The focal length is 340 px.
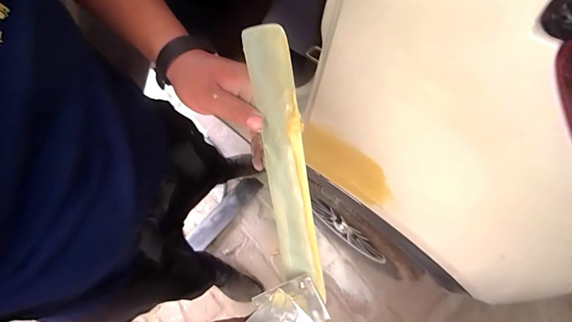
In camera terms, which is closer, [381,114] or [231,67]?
[231,67]

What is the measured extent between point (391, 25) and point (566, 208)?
370 mm

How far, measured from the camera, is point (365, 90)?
503 millimetres

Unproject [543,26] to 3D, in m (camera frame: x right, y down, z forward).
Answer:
(0.257, -0.135, 0.339)

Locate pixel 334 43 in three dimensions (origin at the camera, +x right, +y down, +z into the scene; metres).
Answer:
(0.070, -0.167, 0.484)

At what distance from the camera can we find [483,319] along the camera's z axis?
124.7cm

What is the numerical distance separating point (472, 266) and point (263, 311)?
44.9 centimetres

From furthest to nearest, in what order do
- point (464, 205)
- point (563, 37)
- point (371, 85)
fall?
point (464, 205), point (371, 85), point (563, 37)

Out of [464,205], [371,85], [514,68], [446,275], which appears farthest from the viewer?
[446,275]

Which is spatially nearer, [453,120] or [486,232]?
[453,120]

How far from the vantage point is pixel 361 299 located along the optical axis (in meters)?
1.323

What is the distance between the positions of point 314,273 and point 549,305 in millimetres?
1336

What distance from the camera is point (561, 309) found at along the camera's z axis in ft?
4.054

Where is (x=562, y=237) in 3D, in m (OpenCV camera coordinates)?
(0.427, 0.118, 0.524)

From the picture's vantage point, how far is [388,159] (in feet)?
1.847

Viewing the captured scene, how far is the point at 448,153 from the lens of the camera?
0.494 meters

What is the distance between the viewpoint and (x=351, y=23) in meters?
0.449

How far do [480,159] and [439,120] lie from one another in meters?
0.080

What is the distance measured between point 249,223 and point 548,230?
3.543 ft

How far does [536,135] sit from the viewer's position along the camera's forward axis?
419 millimetres

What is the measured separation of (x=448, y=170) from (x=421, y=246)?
8.91 inches

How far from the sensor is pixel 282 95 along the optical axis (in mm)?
333

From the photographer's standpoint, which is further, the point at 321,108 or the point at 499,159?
the point at 321,108
